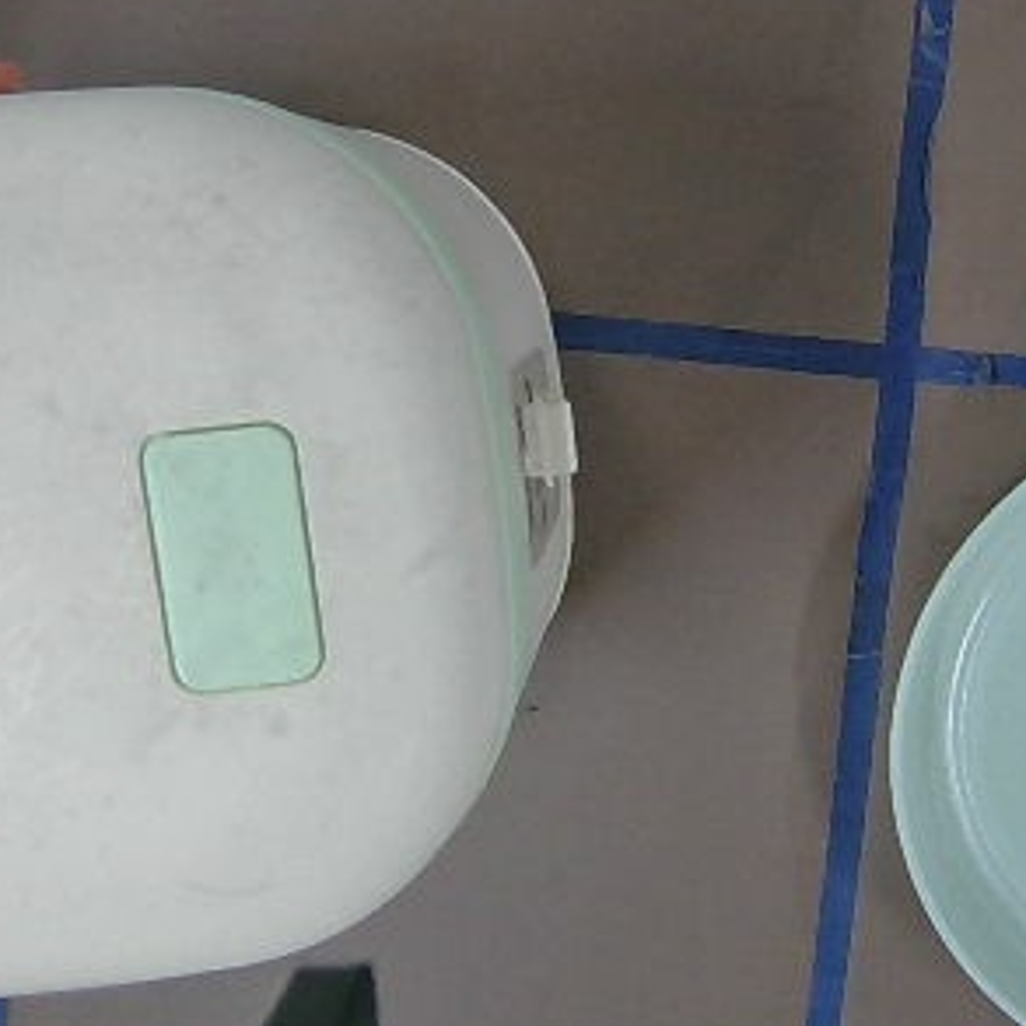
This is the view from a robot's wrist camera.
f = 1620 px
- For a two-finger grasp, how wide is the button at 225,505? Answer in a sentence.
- I'd say 26mm.
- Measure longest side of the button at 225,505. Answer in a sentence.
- That's around 44mm.
